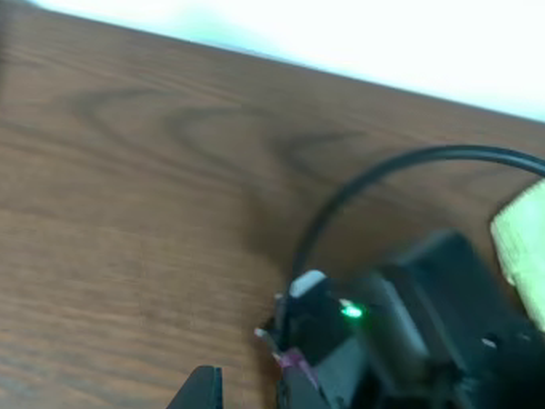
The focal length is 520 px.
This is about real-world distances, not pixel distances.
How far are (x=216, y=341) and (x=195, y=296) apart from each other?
41 mm

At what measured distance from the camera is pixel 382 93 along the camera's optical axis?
587mm

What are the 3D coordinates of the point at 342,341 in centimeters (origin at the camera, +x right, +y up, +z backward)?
(4.1, -8.1, -30.8)

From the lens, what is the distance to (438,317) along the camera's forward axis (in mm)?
209

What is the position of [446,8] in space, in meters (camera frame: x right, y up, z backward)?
(0.167, 0.189, -0.510)

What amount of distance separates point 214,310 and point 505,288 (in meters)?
0.305

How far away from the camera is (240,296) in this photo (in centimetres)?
45.4

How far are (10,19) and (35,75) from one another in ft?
0.216

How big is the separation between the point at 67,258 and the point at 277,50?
308 mm

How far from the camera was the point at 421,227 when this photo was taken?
539mm

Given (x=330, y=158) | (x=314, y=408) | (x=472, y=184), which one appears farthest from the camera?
(x=472, y=184)

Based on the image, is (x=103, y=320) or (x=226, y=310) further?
(x=226, y=310)

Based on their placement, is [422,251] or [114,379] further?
[114,379]

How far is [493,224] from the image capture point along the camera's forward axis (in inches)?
21.71

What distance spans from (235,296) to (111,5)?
1.036 ft

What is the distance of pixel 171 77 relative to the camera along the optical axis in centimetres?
51.2

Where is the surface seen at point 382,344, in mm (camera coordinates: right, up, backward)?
(48, -61, -229)

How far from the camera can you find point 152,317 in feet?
1.392

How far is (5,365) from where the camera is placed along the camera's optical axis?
0.378 m

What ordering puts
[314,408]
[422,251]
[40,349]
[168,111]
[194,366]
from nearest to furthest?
[314,408], [422,251], [40,349], [194,366], [168,111]

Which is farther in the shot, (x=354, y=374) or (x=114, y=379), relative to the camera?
(x=114, y=379)

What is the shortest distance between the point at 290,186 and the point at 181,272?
13.8 centimetres

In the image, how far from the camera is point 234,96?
526 mm
